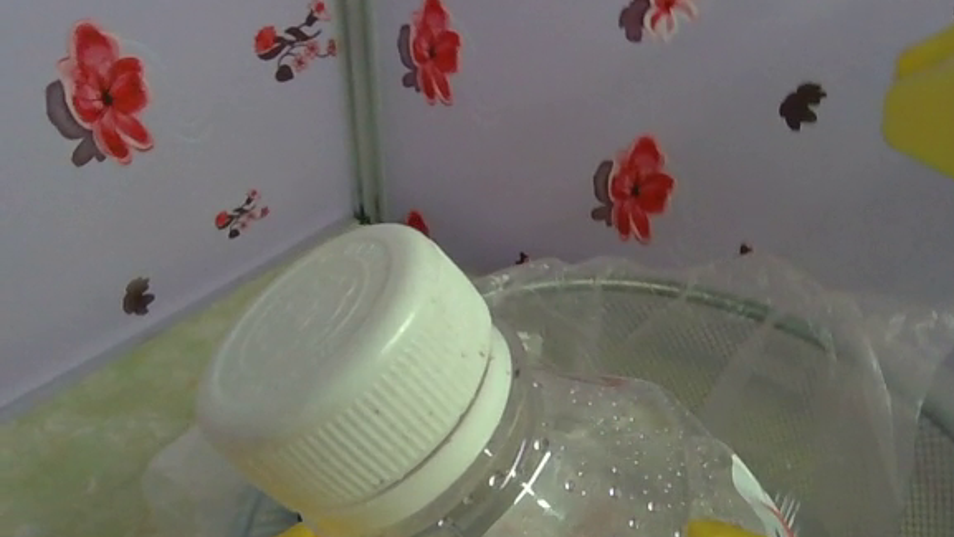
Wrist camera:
Need depth of the white cap from the camera. In cm, please. -> 6.4
is the white cap thinner than 7 cm across -> yes
